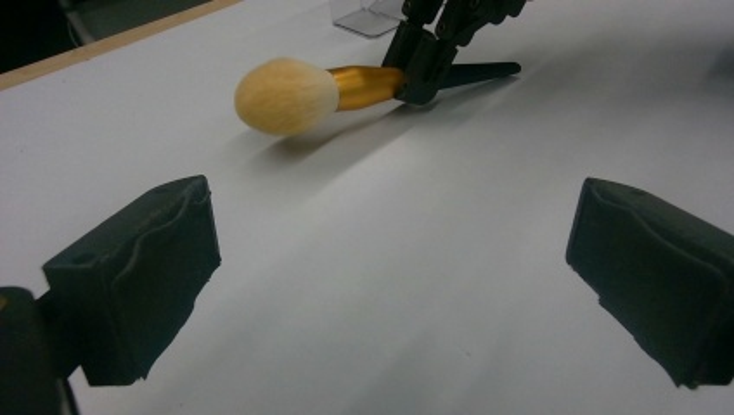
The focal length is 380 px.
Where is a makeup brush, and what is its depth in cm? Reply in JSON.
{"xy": [289, 94], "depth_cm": 19.0}
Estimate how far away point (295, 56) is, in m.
0.32
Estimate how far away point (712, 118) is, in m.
0.23
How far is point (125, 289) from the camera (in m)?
0.06
